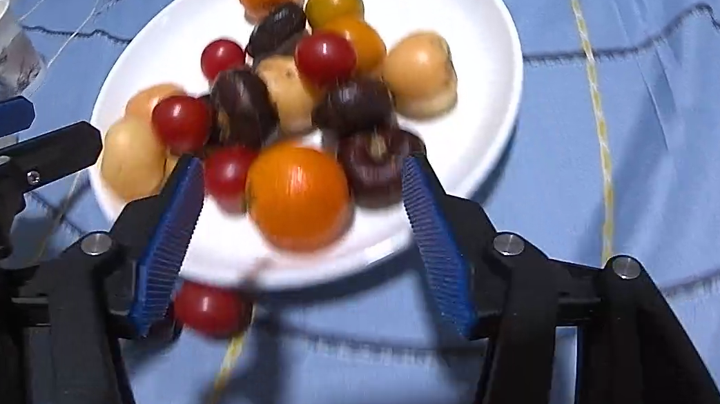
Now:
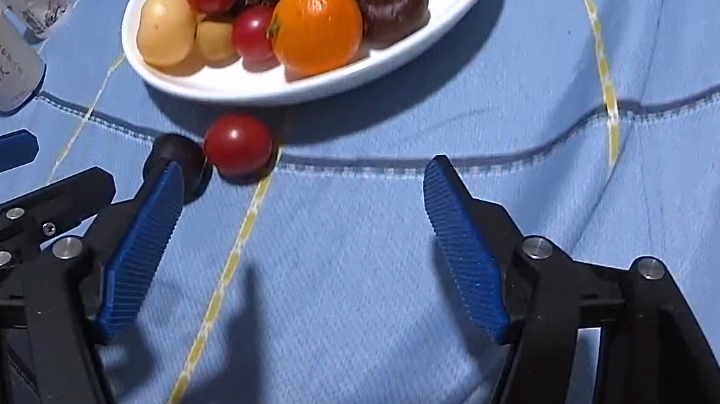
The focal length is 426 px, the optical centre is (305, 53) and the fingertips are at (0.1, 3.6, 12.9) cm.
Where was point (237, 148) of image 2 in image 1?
[207, 318]
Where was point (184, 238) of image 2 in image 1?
[159, 386]
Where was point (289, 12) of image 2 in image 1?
[265, 184]
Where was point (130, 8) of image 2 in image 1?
[100, 100]
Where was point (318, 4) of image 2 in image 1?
[299, 183]
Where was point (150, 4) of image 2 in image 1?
[114, 133]
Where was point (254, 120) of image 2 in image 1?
[225, 296]
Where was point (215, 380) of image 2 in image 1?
out of view
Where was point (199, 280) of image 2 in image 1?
out of view
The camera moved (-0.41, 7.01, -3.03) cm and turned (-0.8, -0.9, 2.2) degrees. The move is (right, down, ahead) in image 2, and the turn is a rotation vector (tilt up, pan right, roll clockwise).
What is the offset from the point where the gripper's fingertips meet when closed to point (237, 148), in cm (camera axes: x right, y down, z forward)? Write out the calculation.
Same point in image 1: (207, 318)
Lens distortion: too large to triangulate
Estimated depth ≈ 18.1 cm
Right of the camera ≈ -2.9 cm
Down from the camera ≈ 4.2 cm
From the fingertips = (right, down, depth) − fingertips = (-2.9, 4.2, 18.1) − (0.1, 3.6, 12.9) = (-3.0, 0.6, 5.2) cm
Would the fingertips close on that exact spot? no
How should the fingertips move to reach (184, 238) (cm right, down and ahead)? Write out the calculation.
Same point in image 1: (159, 386)
Lens distortion: too large to triangulate
Estimated depth ≈ 18.1 cm
Right of the camera ≈ -5.7 cm
Down from the camera ≈ 8.7 cm
From the fingertips = (right, down, depth) − fingertips = (-5.7, 8.7, 18.1) − (0.1, 3.6, 12.9) = (-5.8, 5.1, 5.2) cm
Would the fingertips close on that exact spot? no
